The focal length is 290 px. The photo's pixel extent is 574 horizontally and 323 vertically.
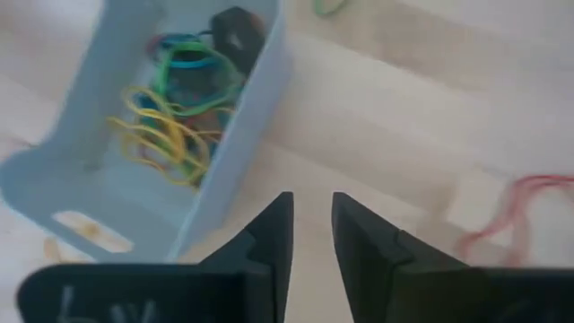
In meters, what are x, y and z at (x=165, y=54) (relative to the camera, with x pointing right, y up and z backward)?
(-0.086, 0.076, -0.208)

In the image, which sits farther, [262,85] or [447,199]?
[447,199]

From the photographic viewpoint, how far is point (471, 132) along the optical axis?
0.214m

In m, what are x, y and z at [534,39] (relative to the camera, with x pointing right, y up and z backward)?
(0.179, 0.087, -0.207)

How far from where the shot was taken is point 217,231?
9.66 inches

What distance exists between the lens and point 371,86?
226mm

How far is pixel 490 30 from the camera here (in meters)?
0.212

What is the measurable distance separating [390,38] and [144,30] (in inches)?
7.94

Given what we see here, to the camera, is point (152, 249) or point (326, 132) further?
point (326, 132)

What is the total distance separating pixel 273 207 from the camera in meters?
0.089

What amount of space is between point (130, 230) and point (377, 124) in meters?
0.202

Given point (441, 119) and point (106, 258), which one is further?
point (441, 119)

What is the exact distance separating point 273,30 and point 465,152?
0.536 feet

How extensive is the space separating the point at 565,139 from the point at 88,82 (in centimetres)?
34.9

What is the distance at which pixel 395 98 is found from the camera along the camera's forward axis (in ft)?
0.732

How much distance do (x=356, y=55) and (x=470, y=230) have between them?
157 mm

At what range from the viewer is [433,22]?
219mm

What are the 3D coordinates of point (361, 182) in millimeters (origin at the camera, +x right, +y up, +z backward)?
(59, -17, -226)

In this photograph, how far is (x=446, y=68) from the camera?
217mm

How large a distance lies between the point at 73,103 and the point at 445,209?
28.7 cm

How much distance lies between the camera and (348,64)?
0.230m
